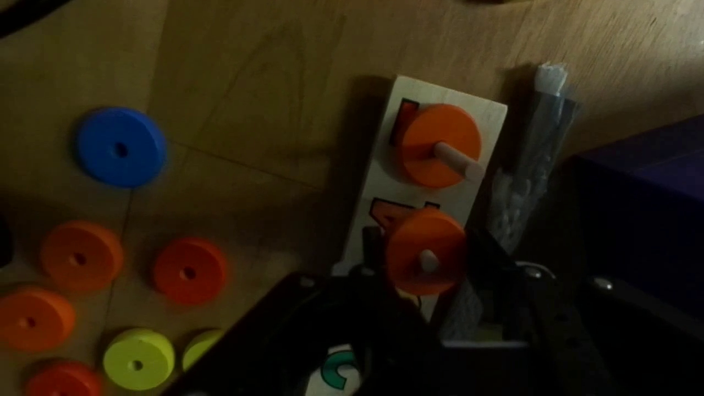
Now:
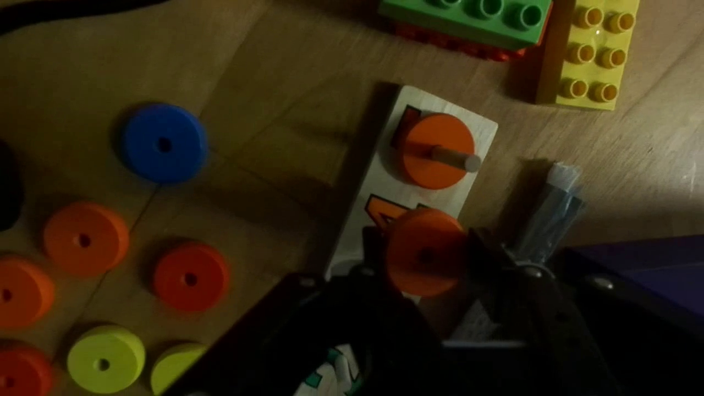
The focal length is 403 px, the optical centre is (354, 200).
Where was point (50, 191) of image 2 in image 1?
[34, 219]
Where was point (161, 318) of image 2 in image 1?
[177, 313]
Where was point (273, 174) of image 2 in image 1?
[239, 152]
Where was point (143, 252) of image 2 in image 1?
[139, 256]
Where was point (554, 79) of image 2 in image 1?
out of view
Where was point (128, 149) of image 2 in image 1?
[87, 163]
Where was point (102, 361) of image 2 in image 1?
[135, 362]
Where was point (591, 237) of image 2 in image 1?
[599, 137]
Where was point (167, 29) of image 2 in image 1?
[85, 27]
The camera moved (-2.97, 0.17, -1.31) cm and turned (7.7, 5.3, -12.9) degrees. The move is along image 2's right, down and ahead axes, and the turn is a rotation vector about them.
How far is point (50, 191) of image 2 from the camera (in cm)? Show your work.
In image 1: (34, 219)
Lens distortion: small
With the camera's turn undone = (34, 219) rotated by (-7.7, -5.3, 12.9) degrees = (-35, 194)
Shift in x = -35 - 50 = -85 px
Pixels from centre = -35 - 354 = -389 px
Depth = (focal length * move right - pixels from centre * move ahead) / shift = (403 * (-2.97) - (-389) * (-1.31)) / (-85) = (-1196.91 - 509.59) / (-85) = -1706.5 / (-85) = 20.1 cm
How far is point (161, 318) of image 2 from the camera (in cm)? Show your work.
In image 1: (177, 313)
Lens distortion: small
With the camera's turn undone = (177, 313) rotated by (-7.7, -5.3, 12.9) degrees = (92, 329)
Shift in x = 92 - 161 = -69 px
Pixels from centre = 92 - 354 = -262 px
Depth = (focal length * move right - pixels from centre * move ahead) / shift = (403 * (-2.97) - (-262) * (-1.31)) / (-69) = (-1196.91 - 343.22) / (-69) = -1540.13 / (-69) = 22.3 cm
